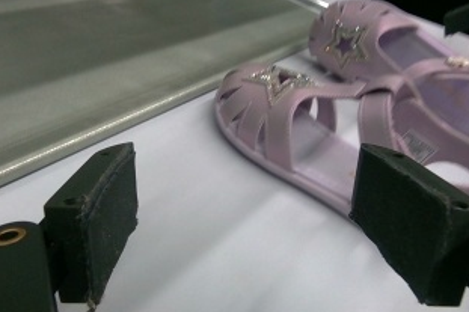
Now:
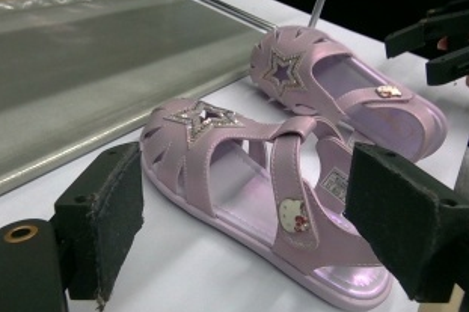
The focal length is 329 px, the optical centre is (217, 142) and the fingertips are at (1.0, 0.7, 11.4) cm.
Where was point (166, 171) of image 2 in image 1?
[246, 128]
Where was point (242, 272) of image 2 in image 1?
[318, 224]
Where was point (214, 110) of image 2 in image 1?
[291, 73]
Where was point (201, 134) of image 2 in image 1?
[282, 94]
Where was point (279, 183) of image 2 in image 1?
[368, 137]
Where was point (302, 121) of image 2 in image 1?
[390, 79]
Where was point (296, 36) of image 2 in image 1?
[361, 9]
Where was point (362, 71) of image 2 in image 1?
[427, 44]
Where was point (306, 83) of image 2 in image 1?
[371, 55]
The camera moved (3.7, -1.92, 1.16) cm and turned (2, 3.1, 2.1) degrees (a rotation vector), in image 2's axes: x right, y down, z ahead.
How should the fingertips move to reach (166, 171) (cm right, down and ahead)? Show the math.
Match in image 1: (246, 128)
Lens distortion: small
Without the rotation = (246, 128) rotated by (-2, -3.1, -2.1) degrees = (228, 139)
Shift in x = 228 - 166 = 62 px
Pixels from centre = 228 - 217 = 11 px
Depth = (focal length * move right - pixels from centre * move ahead) / shift = (329 * 3.7 - 11 * 1.16) / 62 = (1217.3 - 12.76) / 62 = 1204.54 / 62 = 19.4 cm
Right of the camera = (x - centre x) * depth / focal length = (166 - 217) * 19.4 / 329 = -3.0 cm
Down from the camera = (y - centre y) * depth / focal length = (171 - 142) * 19.4 / 329 = 1.7 cm
From the fingertips = (right, down, depth) - fingertips = (-3.0, 1.7, 19.4) - (1.0, 0.7, 11.4) = (-4.0, 1.0, 8.0) cm
Would the fingertips close on that exact spot? no
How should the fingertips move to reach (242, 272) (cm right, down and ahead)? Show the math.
Match in image 1: (318, 224)
Lens distortion: small
Without the rotation = (318, 224) rotated by (-2, -3.1, -2.1) degrees = (303, 232)
Shift in x = 303 - 242 = 61 px
Pixels from centre = 303 - 217 = 86 px
Depth = (focal length * move right - pixels from centre * move ahead) / shift = (329 * 3.7 - 86 * 1.16) / 61 = (1217.3 - 99.76) / 61 = 1117.54 / 61 = 18.3 cm
Right of the camera = (x - centre x) * depth / focal length = (242 - 217) * 18.3 / 329 = 1.4 cm
Down from the camera = (y - centre y) * depth / focal length = (272 - 142) * 18.3 / 329 = 7.2 cm
From the fingertips = (right, down, depth) - fingertips = (1.4, 7.2, 18.3) - (1.0, 0.7, 11.4) = (0.4, 6.5, 6.9) cm
Would the fingertips close on that exact spot? no
